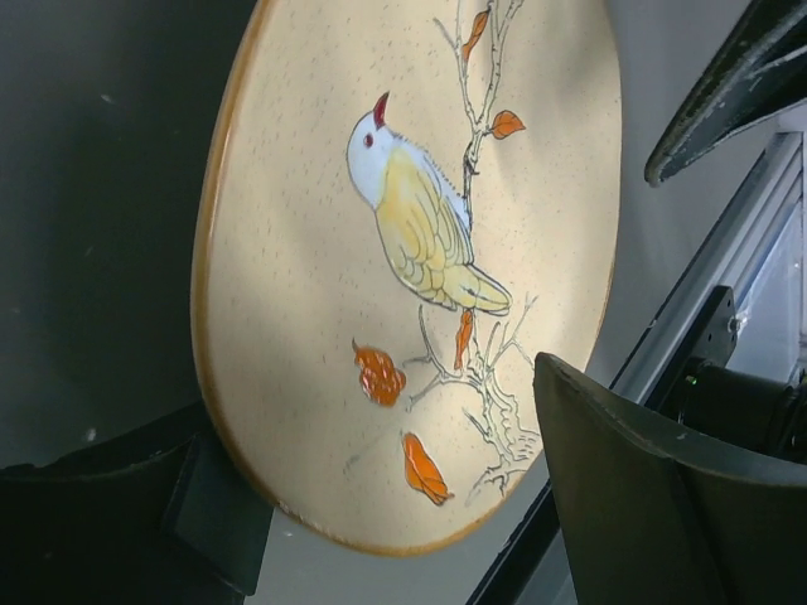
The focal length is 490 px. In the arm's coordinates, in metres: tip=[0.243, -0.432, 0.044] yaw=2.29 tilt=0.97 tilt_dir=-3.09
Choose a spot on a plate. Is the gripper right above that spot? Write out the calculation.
Plate: pixel (416, 227)
Where the gripper would land: (413, 366)
Offset right in the picture ≈ -0.001 m
Offset up in the picture ≈ 0.042 m
Picture right, in the arm's axes = (cos(yaw), sin(yaw)) = (cos(2.29), sin(2.29)) = (-0.659, 0.752)
Picture up, in the arm's axes = (-sin(yaw), cos(yaw)) = (-0.752, -0.659)
Move = offset right · picture right + offset up · picture up = -0.001 · (-0.659, 0.752) + 0.042 · (-0.752, -0.659) = (-0.031, -0.028) m
New position = tip + move = (0.243, -0.432) + (-0.031, -0.028) = (0.212, -0.460) m
Length of the move = √((-0.031)² + (-0.028)²) = 0.042 m
Lined up (within 0.02 m)? 0.042 ≥ 0.02, so no
